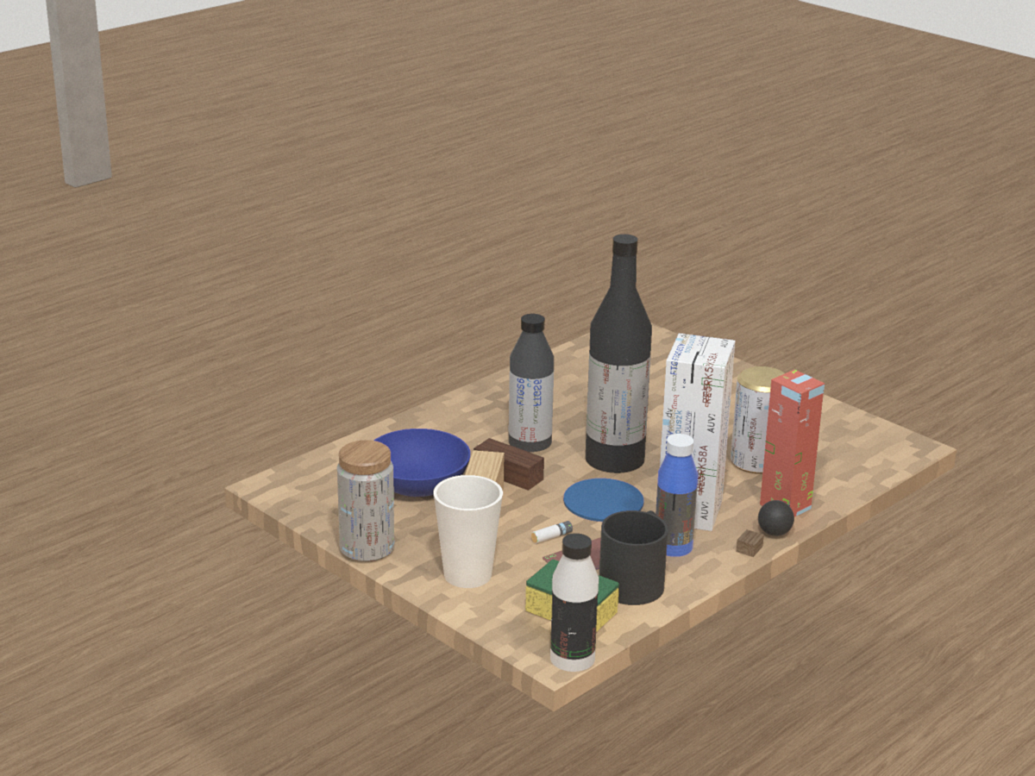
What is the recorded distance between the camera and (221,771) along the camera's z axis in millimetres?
2841

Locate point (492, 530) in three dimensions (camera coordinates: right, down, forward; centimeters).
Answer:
(-2.7, 15.8, 195.6)

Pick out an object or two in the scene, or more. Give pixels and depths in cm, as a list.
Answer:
- block (749, 543): 204.5 cm
- cup (467, 528): 193.7 cm

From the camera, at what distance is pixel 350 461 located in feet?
6.462

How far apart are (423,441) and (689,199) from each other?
3050 mm

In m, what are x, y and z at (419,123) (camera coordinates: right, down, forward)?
(-0.316, -0.853, 5.711)

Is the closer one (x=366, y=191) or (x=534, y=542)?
(x=534, y=542)

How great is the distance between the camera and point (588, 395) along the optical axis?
220.1cm

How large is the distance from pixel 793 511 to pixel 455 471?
15.88 inches

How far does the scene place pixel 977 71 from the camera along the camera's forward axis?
6.321 meters

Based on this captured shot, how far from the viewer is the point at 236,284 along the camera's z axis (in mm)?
4554

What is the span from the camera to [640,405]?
2.187 meters

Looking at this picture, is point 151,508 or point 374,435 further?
point 151,508

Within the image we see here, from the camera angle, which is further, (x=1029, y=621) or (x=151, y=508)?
(x=151, y=508)

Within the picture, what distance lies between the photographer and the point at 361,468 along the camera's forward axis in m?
1.967

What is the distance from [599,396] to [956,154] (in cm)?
365.9

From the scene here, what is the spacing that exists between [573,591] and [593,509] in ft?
1.109

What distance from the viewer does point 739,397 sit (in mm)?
2191
